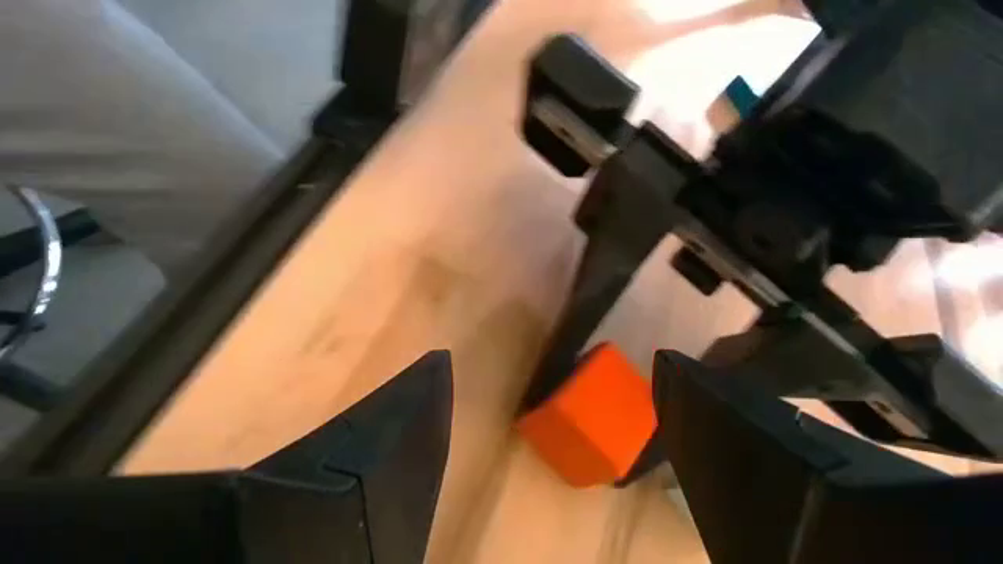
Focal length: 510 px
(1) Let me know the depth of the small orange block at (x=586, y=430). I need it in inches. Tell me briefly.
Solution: The distance from the camera to the small orange block at (x=586, y=430) is 6 inches.
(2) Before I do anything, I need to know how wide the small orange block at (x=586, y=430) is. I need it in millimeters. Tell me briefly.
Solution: Edge to edge, the small orange block at (x=586, y=430) spans 40 millimeters.
